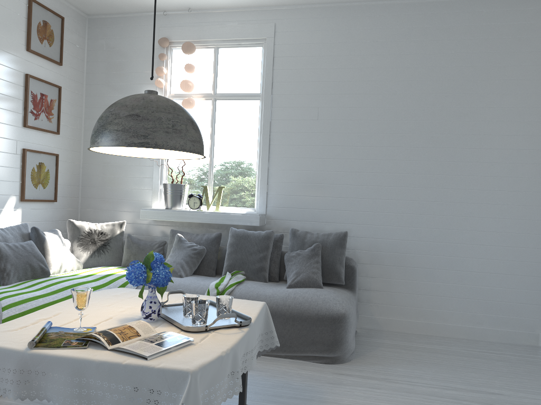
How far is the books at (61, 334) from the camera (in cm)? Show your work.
Opposite edges: (28, 342), (88, 342)
Real span ≈ 26.8 cm
Span in the image = 88 - 28 = 60 px
Focal length ≈ 470 px
Distance from the camera = focal length × real span / span in the image = 470 × 26.8 / 60 = 209.9 cm
